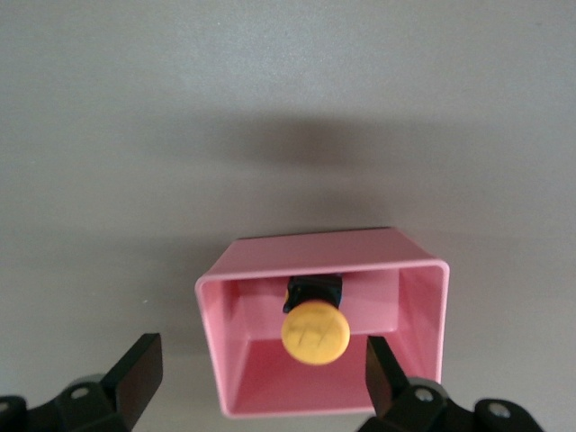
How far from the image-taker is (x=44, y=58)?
22.5 cm

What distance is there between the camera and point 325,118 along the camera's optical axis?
235 millimetres

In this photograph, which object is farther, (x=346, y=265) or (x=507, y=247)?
(x=507, y=247)

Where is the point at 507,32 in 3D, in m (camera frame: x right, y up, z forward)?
(0.137, 0.116, 0.217)

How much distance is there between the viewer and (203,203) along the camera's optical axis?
0.256 m

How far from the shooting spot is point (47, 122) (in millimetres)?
238

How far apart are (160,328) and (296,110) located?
0.209m

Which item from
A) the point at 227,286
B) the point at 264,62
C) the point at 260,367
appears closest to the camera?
the point at 264,62

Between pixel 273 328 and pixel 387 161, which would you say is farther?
pixel 273 328

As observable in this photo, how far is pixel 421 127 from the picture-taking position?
237mm

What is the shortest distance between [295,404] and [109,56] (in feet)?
0.863

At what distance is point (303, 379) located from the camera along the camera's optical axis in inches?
10.05

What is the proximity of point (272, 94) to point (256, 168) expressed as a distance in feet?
0.167

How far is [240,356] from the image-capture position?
10.58 inches

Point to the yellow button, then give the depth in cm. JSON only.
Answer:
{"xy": [314, 332], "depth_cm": 19.3}

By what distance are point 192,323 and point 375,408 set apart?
199 millimetres

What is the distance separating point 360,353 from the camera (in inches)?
10.73

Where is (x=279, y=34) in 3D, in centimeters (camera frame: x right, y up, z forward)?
(-0.7, 11.6, 21.9)
